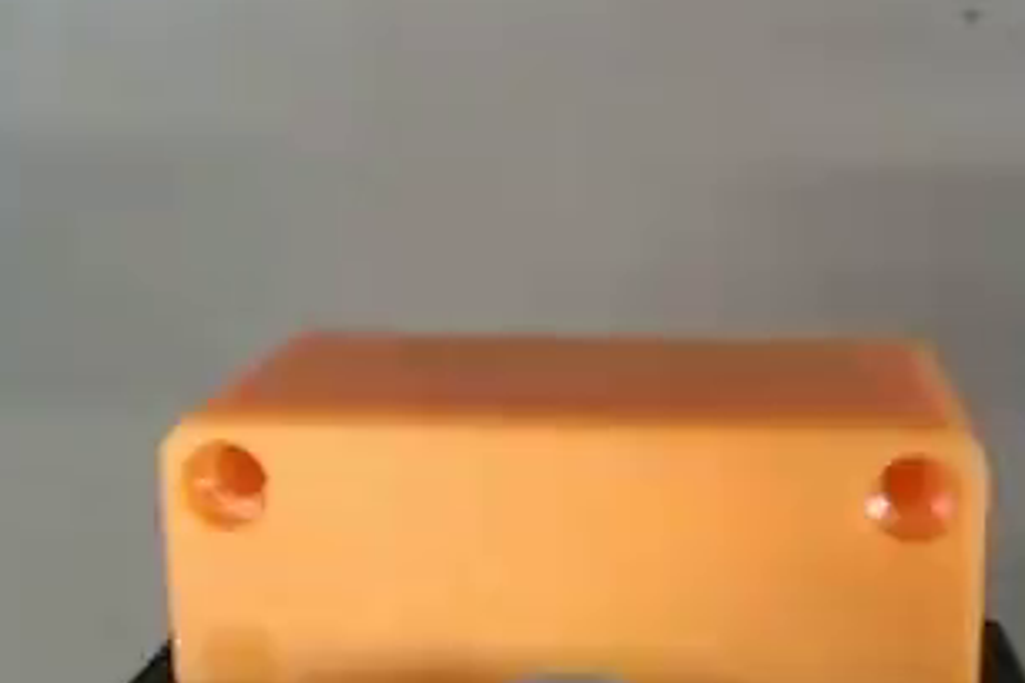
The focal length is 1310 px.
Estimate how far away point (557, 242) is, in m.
0.394
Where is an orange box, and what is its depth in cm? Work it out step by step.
Pixel: (413, 527)
Edges: (179, 674), (976, 674)
Size in the image = 976 - 179 = 797 px
True size ≈ 7.6 cm
Depth = focal length * true size / size in the image = 1310 * 7.6 / 797 = 12.5 cm
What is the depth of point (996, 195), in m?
0.399
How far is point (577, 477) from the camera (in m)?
0.119
